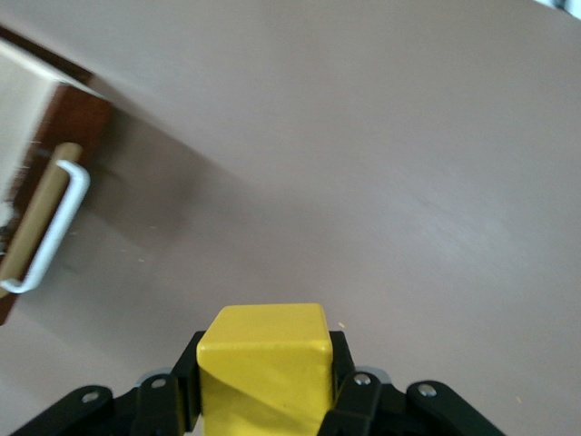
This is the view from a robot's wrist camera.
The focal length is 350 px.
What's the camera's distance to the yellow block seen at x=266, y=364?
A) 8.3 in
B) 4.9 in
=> B
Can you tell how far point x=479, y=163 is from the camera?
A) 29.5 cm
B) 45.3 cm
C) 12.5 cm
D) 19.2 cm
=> B
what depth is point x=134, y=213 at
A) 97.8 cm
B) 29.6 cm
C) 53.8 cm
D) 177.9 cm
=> C
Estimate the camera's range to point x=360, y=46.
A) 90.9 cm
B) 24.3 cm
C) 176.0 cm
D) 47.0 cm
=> D
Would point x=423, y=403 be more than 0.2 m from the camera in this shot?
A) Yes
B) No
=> B
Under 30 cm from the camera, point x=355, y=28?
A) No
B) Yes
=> A
